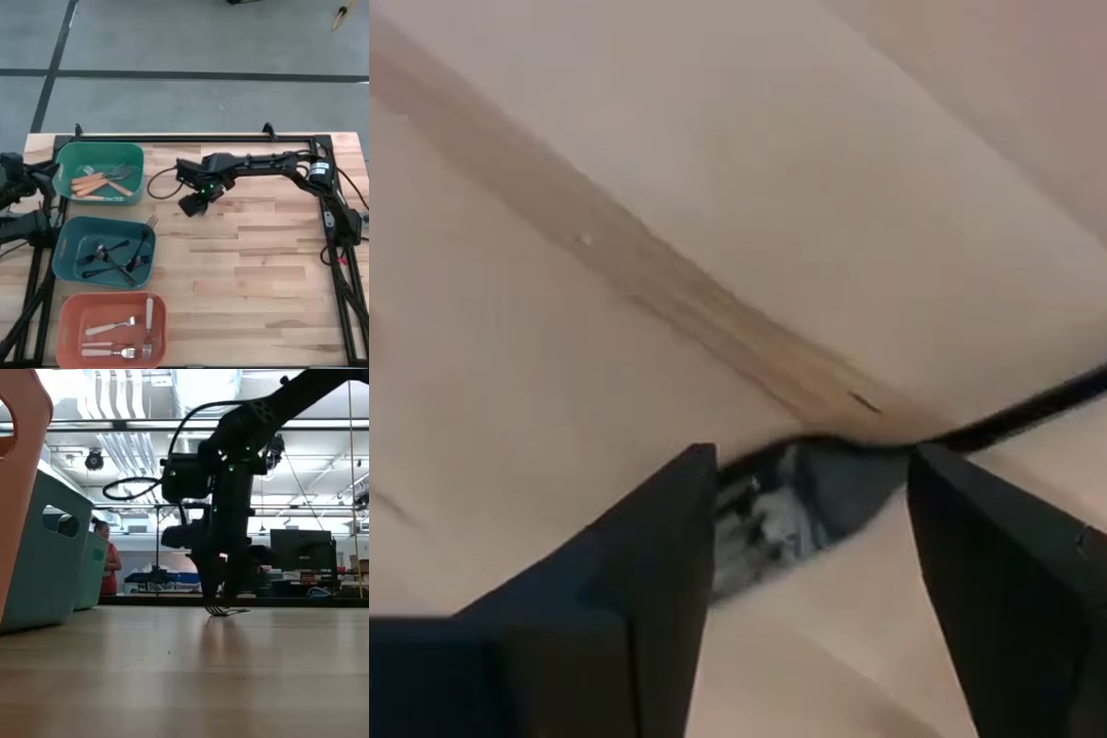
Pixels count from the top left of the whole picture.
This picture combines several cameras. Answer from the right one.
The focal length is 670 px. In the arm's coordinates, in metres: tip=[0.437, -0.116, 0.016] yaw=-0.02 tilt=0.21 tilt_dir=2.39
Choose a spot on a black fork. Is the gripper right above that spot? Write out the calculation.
Black fork: pixel (819, 486)
Spot straight below the gripper: (836, 453)
Offset right in the picture ≈ -0.003 m
Offset up in the picture ≈ -0.007 m
Picture right, in the arm's axes = (cos(yaw), sin(yaw)) = (cos(-0.02), sin(-0.02)) = (1.000, -0.020)
Picture up, in the arm's axes = (-sin(yaw), cos(yaw)) = (0.020, 1.000)
Move = offset right × picture right + offset up × picture up = -0.003 × (1.000, -0.020) + (-0.007) × (0.020, 1.000) = (-0.003, -0.007) m
Target = tip + move = (0.437, -0.116) + (-0.003, -0.007) = (0.434, -0.123) m
Distance to move = √((-0.003)² + (-0.007)²) = 0.008 m
Lined up (within 0.02 m)? 0.008 < 0.02, so yes
